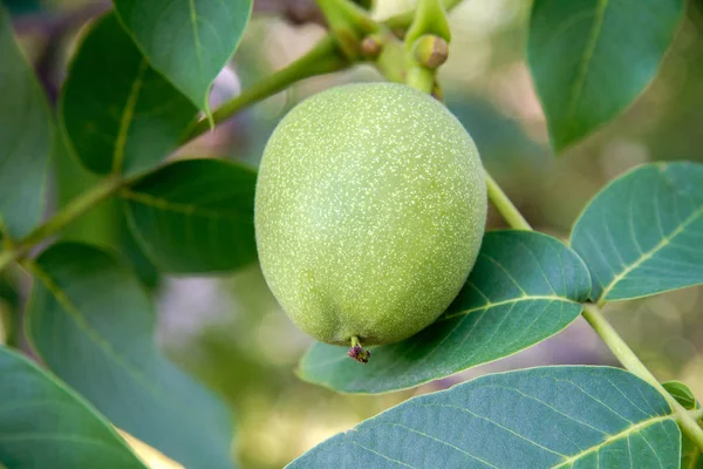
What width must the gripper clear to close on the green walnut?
4.3 cm, roughly.

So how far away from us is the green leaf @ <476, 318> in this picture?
Depth: 23.4 cm.

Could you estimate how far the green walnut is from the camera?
21.6 cm from the camera.

